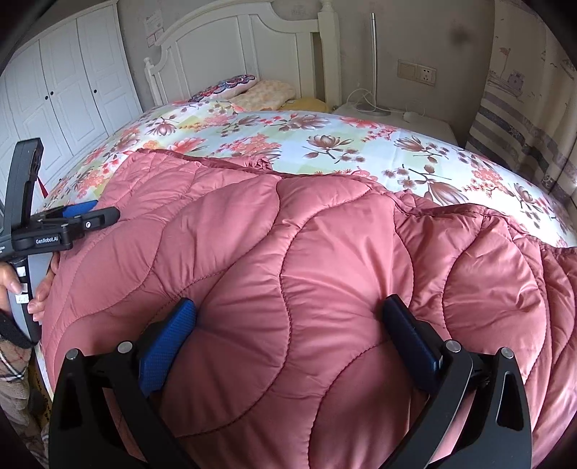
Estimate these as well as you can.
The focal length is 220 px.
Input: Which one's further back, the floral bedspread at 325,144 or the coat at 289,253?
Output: The floral bedspread lies farther out.
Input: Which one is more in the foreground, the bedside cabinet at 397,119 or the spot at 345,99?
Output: That's the bedside cabinet at 397,119.
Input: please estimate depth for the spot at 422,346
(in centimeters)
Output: Somewhere near 6.7 cm.
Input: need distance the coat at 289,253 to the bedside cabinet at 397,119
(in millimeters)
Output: I get 877 mm.
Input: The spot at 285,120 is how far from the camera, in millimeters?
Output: 377 mm or so.
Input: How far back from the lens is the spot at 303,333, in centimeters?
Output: Roughly 9.0 cm from the viewpoint.
